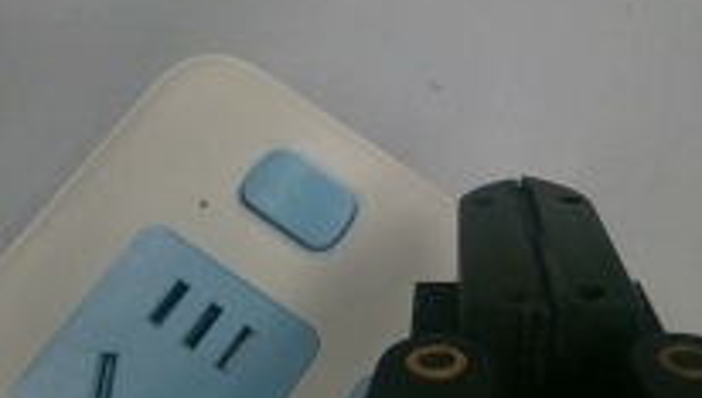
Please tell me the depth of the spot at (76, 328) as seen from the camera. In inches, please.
~4.8 inches
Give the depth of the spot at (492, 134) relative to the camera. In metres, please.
~0.162 metres
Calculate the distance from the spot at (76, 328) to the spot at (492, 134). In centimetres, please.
~9.1 centimetres
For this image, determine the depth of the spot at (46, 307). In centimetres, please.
~12.2 centimetres
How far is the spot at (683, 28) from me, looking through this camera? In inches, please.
~6.7 inches
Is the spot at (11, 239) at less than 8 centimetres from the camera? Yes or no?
no
